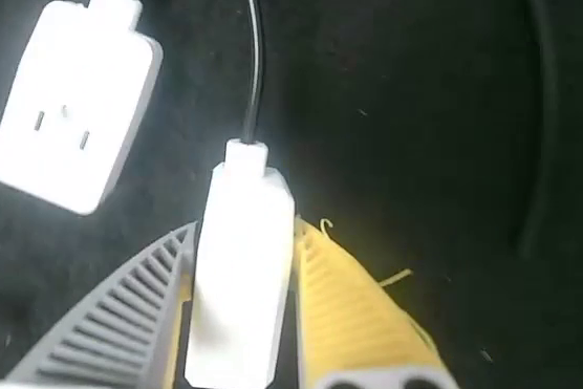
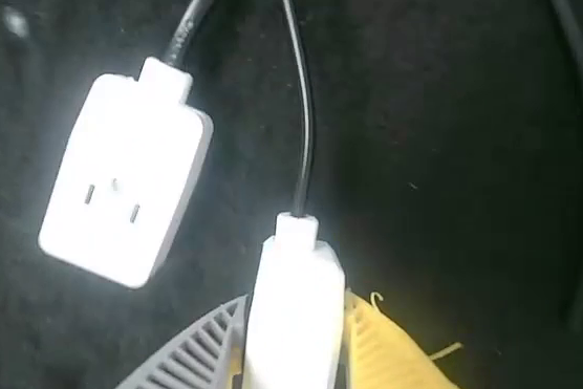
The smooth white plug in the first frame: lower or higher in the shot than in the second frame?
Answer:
Higher.
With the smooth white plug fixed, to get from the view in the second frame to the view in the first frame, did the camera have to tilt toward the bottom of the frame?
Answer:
Yes.
